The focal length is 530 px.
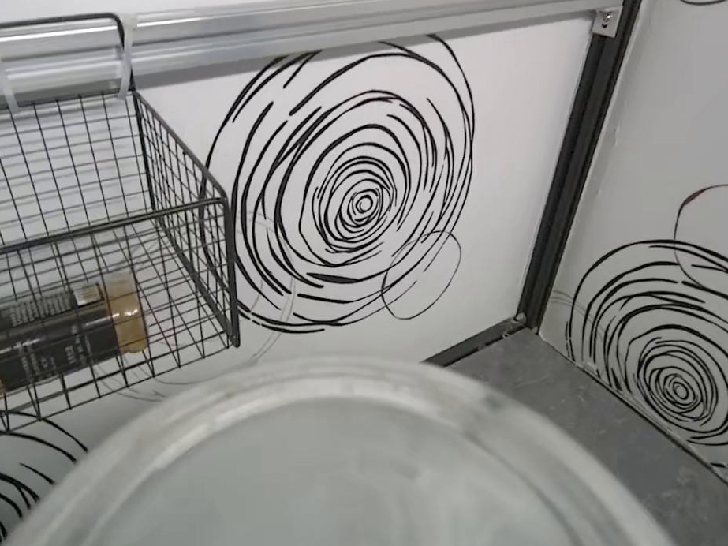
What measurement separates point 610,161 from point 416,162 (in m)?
0.269

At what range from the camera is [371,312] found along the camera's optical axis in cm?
63.0

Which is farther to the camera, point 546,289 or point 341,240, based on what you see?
point 546,289

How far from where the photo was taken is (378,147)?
1.702 ft

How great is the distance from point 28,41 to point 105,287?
0.477ft

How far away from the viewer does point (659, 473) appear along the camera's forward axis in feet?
1.973

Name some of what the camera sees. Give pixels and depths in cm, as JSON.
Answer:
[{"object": "bottle", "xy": [17, 347], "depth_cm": 22.8}]

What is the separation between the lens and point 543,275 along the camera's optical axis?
2.528 ft

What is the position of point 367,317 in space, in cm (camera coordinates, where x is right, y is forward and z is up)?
(0.2, 62.9, -5.0)

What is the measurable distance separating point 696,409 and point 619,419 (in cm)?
9.5

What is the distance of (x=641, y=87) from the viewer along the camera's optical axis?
2.000 feet

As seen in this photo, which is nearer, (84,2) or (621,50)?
(84,2)

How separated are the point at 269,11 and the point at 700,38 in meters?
0.449

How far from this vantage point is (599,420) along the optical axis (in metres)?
0.653

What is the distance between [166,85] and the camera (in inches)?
14.67

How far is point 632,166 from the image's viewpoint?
0.643 metres

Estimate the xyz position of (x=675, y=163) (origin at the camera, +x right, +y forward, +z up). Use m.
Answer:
(0.342, 0.603, 0.113)

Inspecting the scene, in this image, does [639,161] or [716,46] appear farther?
[639,161]
